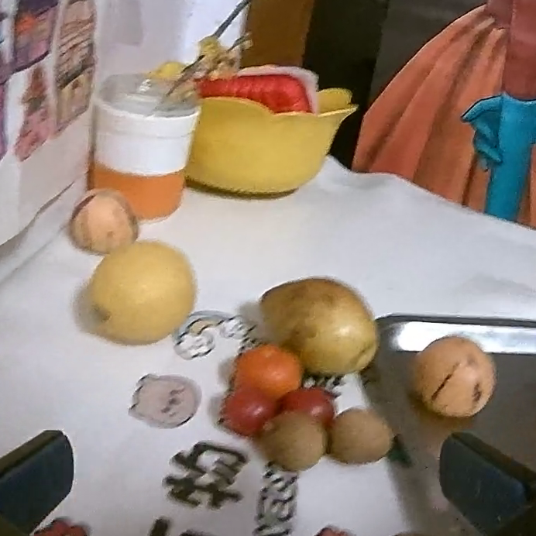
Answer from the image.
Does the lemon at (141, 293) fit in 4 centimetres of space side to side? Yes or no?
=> no
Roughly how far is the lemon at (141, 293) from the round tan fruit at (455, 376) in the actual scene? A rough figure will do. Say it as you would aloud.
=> seventeen centimetres
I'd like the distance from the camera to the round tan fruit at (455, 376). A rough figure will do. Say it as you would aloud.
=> twenty-nine centimetres
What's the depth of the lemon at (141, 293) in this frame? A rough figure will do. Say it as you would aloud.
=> twenty-nine centimetres
